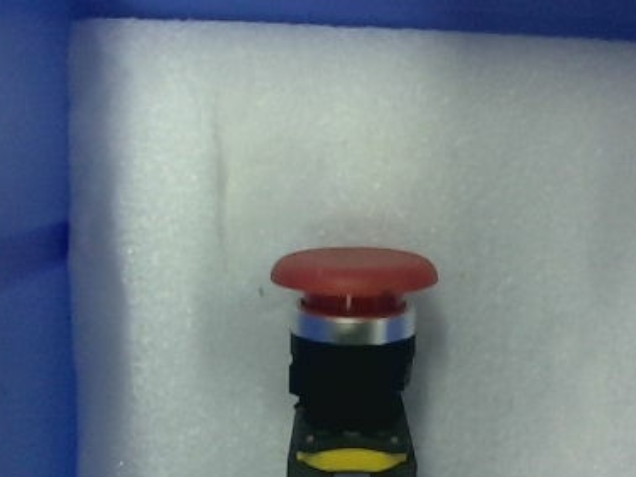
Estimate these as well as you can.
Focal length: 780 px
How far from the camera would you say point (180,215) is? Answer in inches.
~8.0 inches
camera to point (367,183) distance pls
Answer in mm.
~203 millimeters
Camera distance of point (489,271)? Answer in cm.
~20.4 centimeters
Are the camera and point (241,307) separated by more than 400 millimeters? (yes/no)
No
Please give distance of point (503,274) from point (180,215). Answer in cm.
~8.6 centimeters
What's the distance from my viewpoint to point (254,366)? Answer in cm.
~20.8 centimeters
